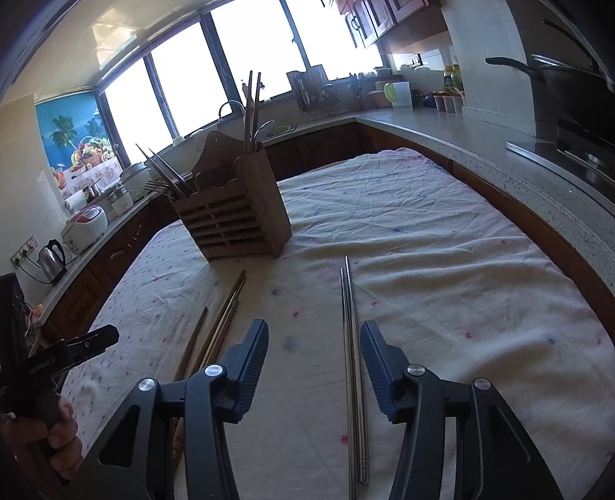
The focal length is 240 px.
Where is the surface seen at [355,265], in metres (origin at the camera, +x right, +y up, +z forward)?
(0.047, -0.001, 0.253)

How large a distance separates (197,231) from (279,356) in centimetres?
23.8

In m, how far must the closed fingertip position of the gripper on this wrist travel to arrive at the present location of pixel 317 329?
0.077

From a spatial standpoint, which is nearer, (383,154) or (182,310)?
(182,310)

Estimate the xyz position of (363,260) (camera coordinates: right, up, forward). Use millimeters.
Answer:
(55, 4, 254)

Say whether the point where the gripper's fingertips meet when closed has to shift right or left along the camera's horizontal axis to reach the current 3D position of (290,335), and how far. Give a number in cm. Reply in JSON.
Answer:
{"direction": "left", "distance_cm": 2.1}

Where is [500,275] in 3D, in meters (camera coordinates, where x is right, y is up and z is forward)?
(0.179, -0.010, 0.173)

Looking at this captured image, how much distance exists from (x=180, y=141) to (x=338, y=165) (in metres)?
1.801

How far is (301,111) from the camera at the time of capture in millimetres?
1357

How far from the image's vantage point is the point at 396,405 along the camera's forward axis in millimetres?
64

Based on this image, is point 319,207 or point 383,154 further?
point 383,154

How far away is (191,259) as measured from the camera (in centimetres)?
38.9

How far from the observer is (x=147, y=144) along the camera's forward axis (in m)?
1.676

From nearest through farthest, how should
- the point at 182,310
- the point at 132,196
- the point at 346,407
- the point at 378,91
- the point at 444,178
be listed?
1. the point at 346,407
2. the point at 182,310
3. the point at 444,178
4. the point at 378,91
5. the point at 132,196

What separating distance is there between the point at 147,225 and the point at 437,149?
160.3 centimetres

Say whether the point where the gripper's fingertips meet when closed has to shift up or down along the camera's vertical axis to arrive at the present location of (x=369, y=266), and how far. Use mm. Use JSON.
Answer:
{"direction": "up", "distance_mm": 34}

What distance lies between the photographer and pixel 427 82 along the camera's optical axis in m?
1.014

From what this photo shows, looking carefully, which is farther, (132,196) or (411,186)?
(132,196)

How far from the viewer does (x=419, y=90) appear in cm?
114.7

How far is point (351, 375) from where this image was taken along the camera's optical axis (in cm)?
15.9

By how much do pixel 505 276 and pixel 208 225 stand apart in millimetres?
366

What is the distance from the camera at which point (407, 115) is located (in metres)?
0.762

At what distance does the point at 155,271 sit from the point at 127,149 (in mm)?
2337

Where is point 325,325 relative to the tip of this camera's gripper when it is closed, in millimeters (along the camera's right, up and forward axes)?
(10, -17, 75)

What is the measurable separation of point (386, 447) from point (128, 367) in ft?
1.005

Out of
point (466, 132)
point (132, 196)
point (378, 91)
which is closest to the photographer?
point (466, 132)

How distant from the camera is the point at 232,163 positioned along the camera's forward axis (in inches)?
11.76
